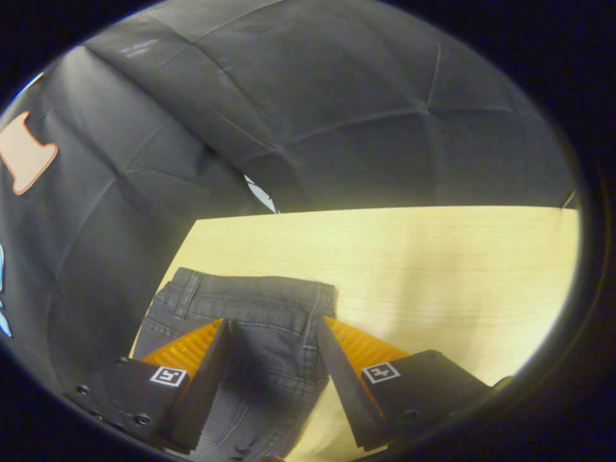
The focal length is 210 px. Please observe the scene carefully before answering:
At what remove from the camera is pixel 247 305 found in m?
0.158

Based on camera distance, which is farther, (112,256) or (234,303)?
(112,256)

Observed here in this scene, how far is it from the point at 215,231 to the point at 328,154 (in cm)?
29.4

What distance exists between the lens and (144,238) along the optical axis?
416mm

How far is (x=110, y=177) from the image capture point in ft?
1.021

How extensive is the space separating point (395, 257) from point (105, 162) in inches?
24.43

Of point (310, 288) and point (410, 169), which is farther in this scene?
point (410, 169)

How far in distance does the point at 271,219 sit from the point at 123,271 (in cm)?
44.0

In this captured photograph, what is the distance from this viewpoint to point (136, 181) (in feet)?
1.221

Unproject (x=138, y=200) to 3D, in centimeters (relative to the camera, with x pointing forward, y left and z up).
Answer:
(38.5, 42.3, 9.4)

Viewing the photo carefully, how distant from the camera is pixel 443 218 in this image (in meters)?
0.174

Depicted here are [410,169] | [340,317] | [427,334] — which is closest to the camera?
[427,334]

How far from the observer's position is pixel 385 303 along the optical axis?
0.152m

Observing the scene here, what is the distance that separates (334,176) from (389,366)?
0.454 metres

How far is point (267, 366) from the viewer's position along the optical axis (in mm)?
125

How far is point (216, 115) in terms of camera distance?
0.369 metres

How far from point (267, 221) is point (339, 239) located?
122 millimetres

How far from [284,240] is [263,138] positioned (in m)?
0.304

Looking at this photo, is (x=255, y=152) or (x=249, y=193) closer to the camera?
(x=255, y=152)

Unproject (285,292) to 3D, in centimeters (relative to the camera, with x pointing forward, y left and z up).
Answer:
(16.7, 1.8, -6.0)

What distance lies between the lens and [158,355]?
0.225 ft

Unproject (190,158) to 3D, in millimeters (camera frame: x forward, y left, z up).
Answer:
(468, 316, 235)

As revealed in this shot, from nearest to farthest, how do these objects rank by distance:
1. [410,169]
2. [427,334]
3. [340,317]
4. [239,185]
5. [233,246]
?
[427,334] → [340,317] → [233,246] → [410,169] → [239,185]
